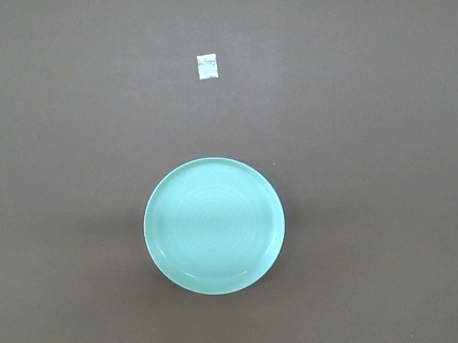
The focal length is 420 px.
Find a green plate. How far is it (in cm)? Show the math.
Position in the image: (214, 219)
Opposite edges: (144, 226), (284, 226)
Size in the image = 284 - 144 = 140 px
Real size: about 18.4 cm
Distance = focal length * real size / size in the image = 420 * 18.4 / 140 = 55.2 cm
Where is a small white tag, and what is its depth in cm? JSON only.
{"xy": [208, 66], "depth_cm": 52.6}
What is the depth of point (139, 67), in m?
0.526
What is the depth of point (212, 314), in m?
0.585
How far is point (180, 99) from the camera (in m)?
0.533
